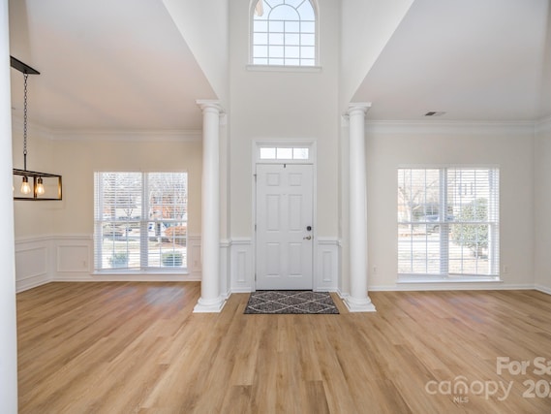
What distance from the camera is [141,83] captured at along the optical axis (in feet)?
10.8

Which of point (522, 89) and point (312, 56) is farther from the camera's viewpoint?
point (312, 56)

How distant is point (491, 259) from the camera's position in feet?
15.7

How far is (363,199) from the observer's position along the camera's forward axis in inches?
157

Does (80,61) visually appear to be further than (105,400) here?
Yes

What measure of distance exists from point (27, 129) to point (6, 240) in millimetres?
5011

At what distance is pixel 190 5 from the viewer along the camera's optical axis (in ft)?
8.60

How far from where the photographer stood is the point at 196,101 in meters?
3.88

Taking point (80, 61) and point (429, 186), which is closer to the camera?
point (80, 61)

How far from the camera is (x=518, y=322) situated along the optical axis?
342 centimetres

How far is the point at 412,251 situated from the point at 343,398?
330 centimetres

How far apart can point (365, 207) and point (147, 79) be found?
10.2ft

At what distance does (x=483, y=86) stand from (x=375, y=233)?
98.4 inches

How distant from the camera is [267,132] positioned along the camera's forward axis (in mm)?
4794

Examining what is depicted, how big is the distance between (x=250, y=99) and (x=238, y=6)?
1577mm

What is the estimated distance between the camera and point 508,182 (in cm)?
473

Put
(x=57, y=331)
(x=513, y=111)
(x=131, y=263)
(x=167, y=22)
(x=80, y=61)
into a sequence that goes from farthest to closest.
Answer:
(x=131, y=263)
(x=513, y=111)
(x=57, y=331)
(x=80, y=61)
(x=167, y=22)

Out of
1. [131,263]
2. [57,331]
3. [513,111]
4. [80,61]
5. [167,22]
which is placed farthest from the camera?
[131,263]

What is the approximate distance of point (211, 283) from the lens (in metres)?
3.99

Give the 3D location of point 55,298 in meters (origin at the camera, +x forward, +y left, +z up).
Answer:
(4.55, 3.38, -1.40)

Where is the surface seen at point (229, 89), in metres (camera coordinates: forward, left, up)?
(4.78, 0.74, 1.95)

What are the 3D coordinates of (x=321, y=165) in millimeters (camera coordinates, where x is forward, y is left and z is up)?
(4812, -781, 707)

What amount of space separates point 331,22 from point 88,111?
414 cm
